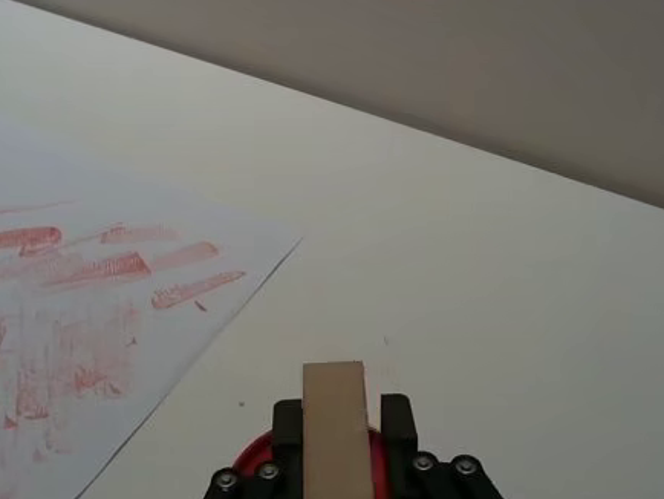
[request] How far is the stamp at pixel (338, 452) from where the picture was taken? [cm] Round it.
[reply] 15 cm
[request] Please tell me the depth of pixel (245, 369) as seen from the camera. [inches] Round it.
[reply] 9 in
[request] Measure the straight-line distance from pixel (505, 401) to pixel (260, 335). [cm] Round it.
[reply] 10 cm
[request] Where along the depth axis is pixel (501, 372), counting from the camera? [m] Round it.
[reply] 0.24 m
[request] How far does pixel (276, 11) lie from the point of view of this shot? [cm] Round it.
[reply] 39 cm
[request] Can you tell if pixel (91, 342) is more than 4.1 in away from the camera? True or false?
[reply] True
